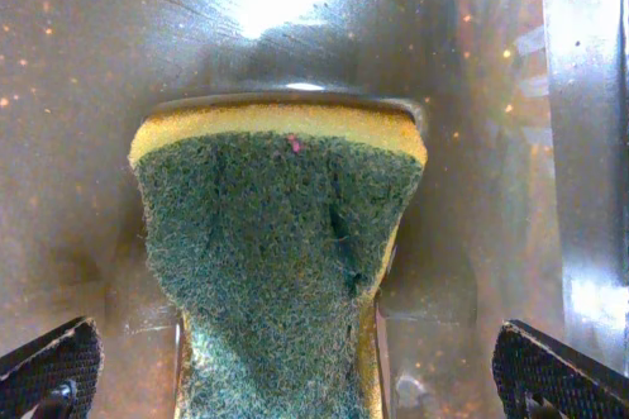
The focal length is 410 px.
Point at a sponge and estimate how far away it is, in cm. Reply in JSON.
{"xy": [277, 182], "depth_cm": 8.0}
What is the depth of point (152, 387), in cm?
10.9
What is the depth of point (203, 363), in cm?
9.3
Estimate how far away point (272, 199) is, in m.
0.08
